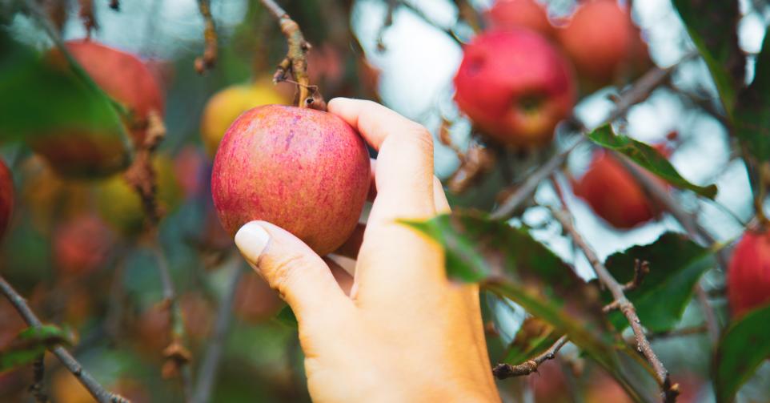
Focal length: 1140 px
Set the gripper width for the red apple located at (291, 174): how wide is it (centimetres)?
It's about 6.9 cm across.

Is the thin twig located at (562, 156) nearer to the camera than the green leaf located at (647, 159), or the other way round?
The green leaf is closer.

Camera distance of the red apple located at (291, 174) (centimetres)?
Around 50.8 cm.

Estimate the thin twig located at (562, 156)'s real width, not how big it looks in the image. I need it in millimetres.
Probably around 8 mm.

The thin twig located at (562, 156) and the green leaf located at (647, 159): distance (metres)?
0.154 m or so.

